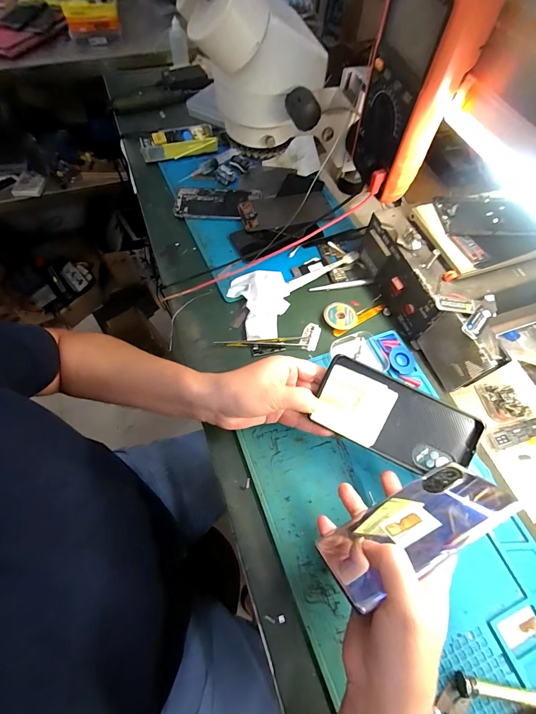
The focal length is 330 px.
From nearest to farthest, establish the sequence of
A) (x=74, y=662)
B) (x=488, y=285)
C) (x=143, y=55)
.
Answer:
(x=74, y=662) < (x=488, y=285) < (x=143, y=55)

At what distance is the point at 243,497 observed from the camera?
350 mm

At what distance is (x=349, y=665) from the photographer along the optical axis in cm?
23.4

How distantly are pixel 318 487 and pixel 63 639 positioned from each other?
0.795ft

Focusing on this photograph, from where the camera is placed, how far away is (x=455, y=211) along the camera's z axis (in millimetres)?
399

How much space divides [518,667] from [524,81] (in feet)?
1.660

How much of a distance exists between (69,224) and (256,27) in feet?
5.268

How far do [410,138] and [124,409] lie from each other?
1114 millimetres

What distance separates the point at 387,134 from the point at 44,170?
1.028 m

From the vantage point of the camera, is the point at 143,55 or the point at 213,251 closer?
the point at 213,251

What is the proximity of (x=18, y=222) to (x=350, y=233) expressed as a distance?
170.9 cm

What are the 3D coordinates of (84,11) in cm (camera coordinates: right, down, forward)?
(-38.3, -72.3, 68.2)

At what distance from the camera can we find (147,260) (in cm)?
127.0

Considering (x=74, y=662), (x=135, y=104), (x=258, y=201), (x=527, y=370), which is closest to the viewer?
(x=74, y=662)

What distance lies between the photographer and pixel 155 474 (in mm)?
557

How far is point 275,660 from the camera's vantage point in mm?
292

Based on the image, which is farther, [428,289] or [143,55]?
[143,55]

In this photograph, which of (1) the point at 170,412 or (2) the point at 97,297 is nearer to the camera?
(1) the point at 170,412

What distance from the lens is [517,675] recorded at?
28.9 cm

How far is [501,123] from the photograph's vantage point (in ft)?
1.014

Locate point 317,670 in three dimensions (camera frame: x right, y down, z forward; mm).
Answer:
(43, 277, 287)

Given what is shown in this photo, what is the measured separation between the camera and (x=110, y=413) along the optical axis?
3.692ft

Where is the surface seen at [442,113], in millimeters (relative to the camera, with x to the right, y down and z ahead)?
(156, -217, 291)
